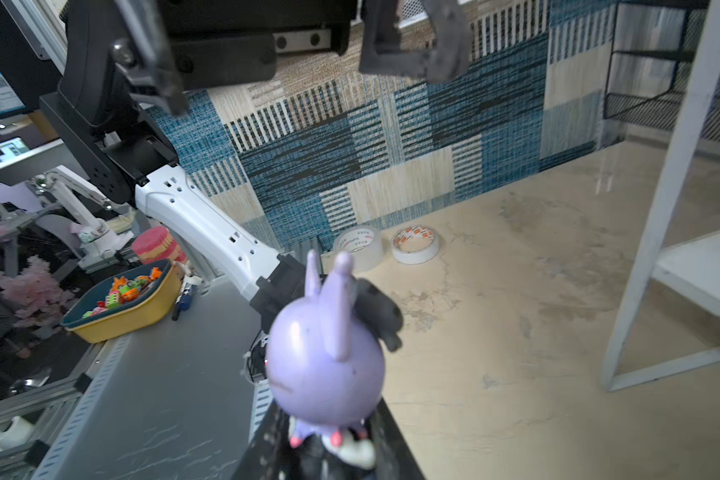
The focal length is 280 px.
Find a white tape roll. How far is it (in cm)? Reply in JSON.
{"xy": [416, 242], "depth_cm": 55.4}
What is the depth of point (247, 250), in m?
0.38
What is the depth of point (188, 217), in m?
0.36
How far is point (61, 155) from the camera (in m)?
0.72
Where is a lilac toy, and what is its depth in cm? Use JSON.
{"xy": [324, 350], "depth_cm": 6.5}
